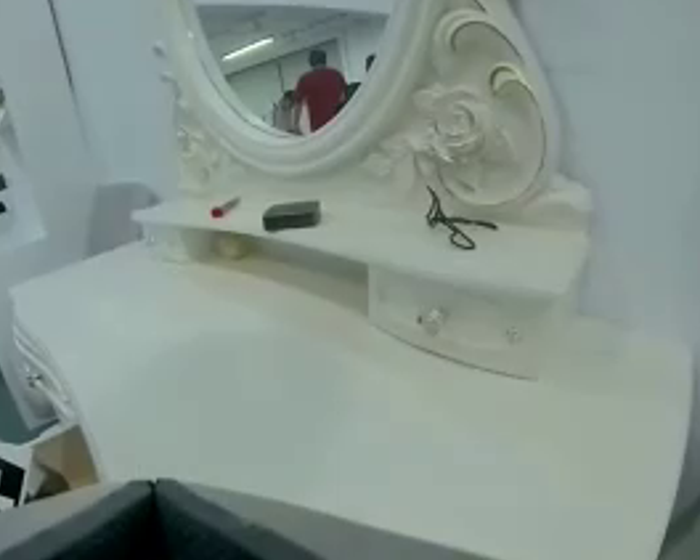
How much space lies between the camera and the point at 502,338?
0.346 metres

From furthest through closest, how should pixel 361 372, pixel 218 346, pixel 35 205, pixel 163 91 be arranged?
pixel 35 205 > pixel 163 91 > pixel 218 346 > pixel 361 372

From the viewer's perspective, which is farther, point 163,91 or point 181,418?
point 163,91

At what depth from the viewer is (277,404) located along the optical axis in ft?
1.106

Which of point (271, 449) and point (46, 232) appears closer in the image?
point (271, 449)

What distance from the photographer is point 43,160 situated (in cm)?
107.1

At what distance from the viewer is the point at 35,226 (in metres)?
1.250

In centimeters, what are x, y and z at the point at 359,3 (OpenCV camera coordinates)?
(3.7, -33.4, 46.8)

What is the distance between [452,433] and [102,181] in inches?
53.78

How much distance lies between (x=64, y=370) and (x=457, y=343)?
1.366 feet

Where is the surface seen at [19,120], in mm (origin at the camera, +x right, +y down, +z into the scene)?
(-1051, -580, 983)

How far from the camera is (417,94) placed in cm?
43.7

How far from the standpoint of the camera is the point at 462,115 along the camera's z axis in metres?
0.405

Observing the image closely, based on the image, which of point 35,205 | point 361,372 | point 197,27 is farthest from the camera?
point 35,205

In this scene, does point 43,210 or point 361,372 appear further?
point 43,210

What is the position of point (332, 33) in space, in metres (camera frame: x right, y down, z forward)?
(0.000, -0.322, 0.507)

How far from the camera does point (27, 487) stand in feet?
0.676

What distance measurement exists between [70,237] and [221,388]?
1.228 m

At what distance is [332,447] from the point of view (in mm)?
295

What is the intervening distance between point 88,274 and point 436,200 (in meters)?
0.646

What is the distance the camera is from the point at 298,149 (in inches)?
22.12

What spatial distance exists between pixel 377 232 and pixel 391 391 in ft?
0.554

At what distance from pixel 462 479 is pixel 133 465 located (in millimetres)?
235
